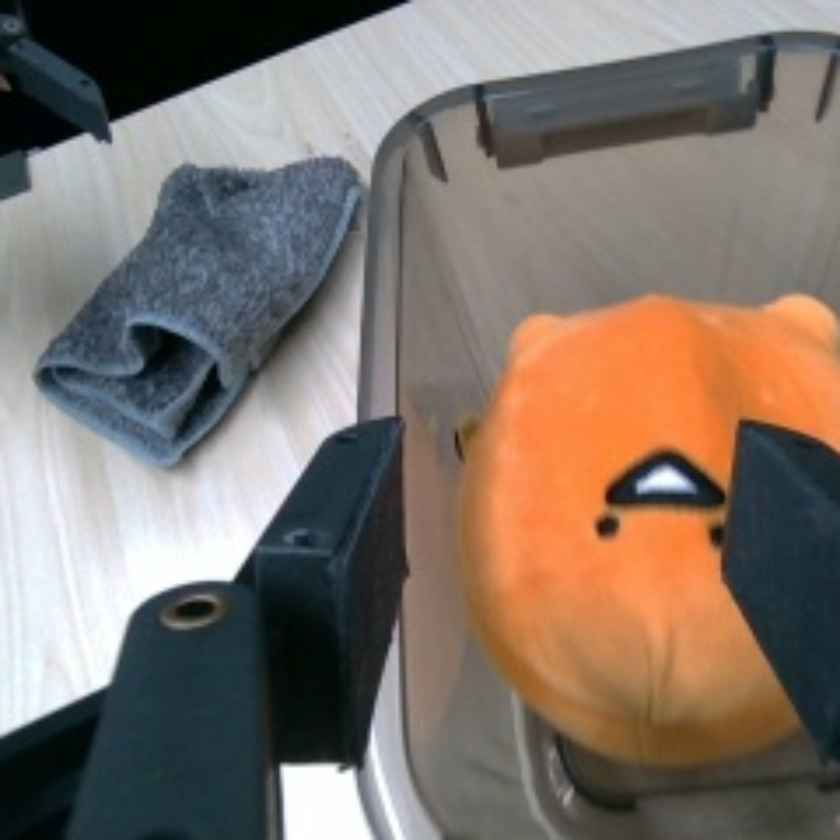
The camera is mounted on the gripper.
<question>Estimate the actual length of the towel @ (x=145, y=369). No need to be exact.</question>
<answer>168 mm</answer>
